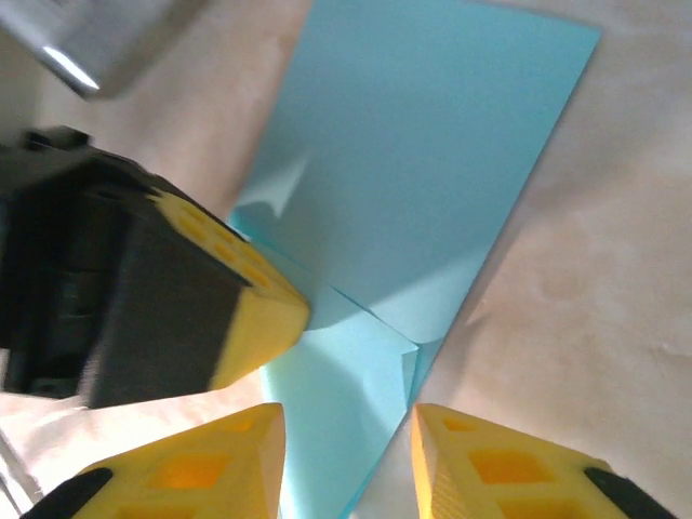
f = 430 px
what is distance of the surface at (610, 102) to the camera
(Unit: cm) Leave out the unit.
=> 11.0
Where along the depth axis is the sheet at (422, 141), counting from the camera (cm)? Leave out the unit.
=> 13.4
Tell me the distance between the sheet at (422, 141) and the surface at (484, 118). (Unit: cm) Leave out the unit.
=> 2.0
